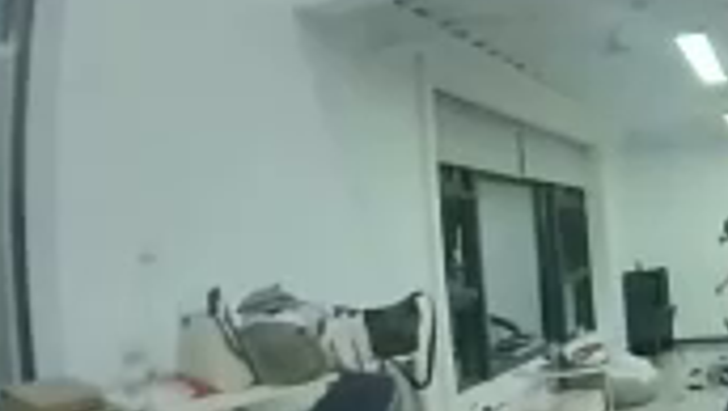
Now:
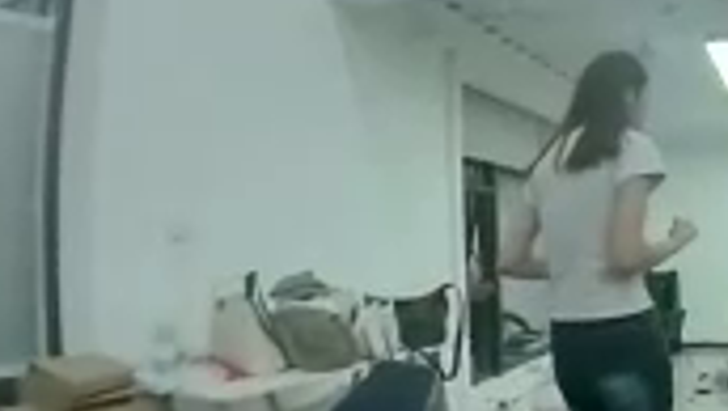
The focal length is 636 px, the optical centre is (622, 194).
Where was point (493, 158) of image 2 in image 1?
[470, 163]
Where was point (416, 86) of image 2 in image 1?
[386, 94]
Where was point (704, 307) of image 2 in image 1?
[694, 302]
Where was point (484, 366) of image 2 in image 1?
[471, 372]
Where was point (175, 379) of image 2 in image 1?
[144, 399]
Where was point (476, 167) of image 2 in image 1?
[453, 173]
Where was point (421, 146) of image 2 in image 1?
[393, 154]
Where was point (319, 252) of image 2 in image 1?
[289, 265]
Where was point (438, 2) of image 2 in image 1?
[403, 8]
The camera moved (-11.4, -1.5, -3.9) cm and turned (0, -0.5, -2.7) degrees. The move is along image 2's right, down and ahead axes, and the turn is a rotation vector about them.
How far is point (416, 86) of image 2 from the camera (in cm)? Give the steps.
In image 1: (386, 94)
Lens distortion: too large to triangulate
Depth ~ 405.0 cm
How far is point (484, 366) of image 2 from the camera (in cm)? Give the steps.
In image 1: (471, 372)
Lens distortion: small
Corrected for the turn = (471, 372) rotated by (0, 0.5, 2.7) degrees = (469, 364)
Disparity in x = 469 - 484 = -15 px
Pixels from centre = 469 - 622 = -153 px
Depth = (focal length * move right - pixels from centre * move ahead) / disparity = (636 * (-11.4) - (-153) * (-3.9)) / (-15) = (-7250.4 - 596.7) / (-15) = -7847.1 / (-15) = 523.1 cm
